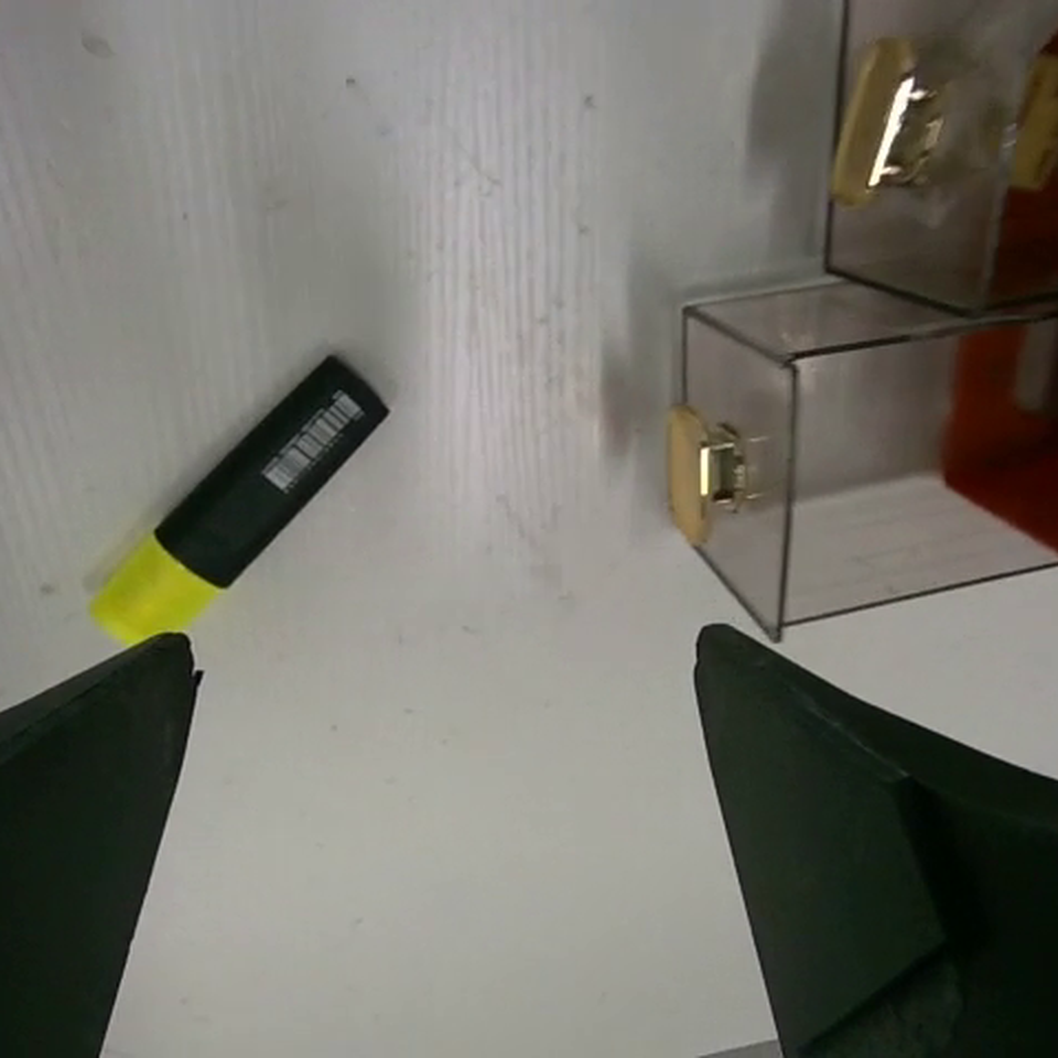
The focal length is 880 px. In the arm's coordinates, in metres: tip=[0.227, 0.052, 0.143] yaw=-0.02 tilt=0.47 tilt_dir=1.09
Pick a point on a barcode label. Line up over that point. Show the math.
Barcode label: pixel (325, 428)
Going straight down, the gripper lands at: (369, 433)
Offset right in the image ≈ -0.012 m
Offset up in the image ≈ 0.003 m
Image right, in the arm's axes = (cos(yaw), sin(yaw)) = (cos(-0.02), sin(-0.02)) = (1.000, -0.020)
Image up, in the arm's axes = (-sin(yaw), cos(yaw)) = (0.020, 1.000)
Move = offset right · image right + offset up · image up = -0.012 · (1.000, -0.020) + 0.003 · (0.020, 1.000) = (-0.012, 0.003) m
Target = tip + move = (0.227, 0.052) + (-0.012, 0.003) = (0.215, 0.055) m
Length of the move = √((-0.012)² + 0.003²) = 0.012 m
Lined up to begin with (within 0.02 m)? 0.012 < 0.02, so yes
